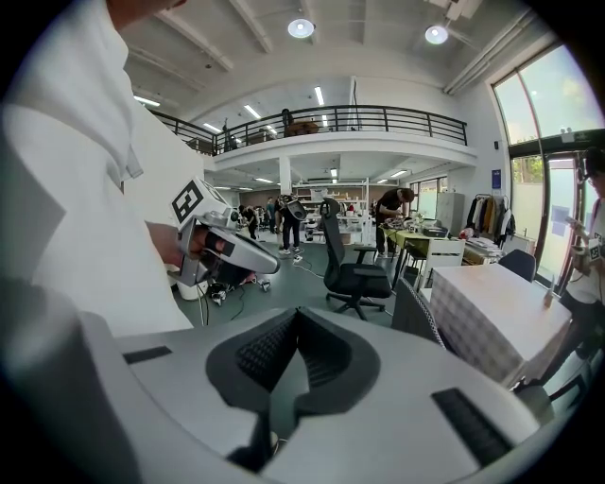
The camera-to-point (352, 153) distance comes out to 11.1 feet.
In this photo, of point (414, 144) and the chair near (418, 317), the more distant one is point (414, 144).
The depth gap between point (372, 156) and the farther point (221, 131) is 2.3 feet.
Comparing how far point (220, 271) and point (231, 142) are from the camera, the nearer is point (220, 271).
